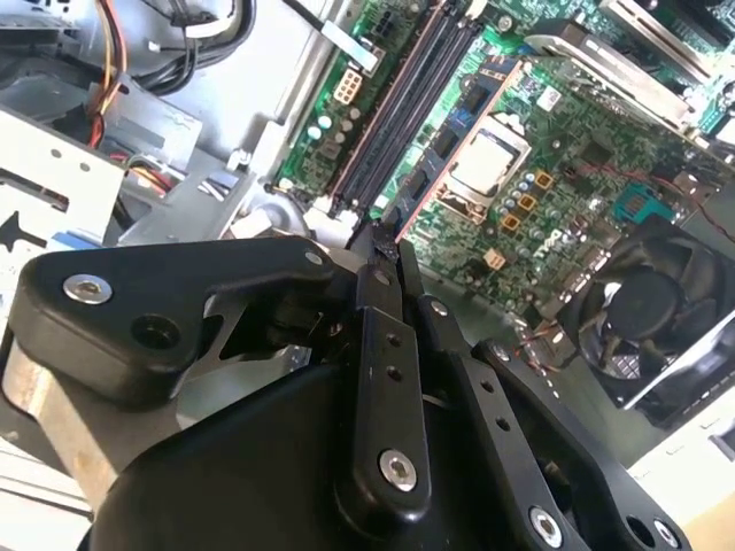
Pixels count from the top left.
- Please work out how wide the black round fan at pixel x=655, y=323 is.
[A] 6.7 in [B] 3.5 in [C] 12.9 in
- [B] 3.5 in
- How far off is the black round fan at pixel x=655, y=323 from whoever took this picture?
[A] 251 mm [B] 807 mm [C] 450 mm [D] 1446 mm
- [A] 251 mm
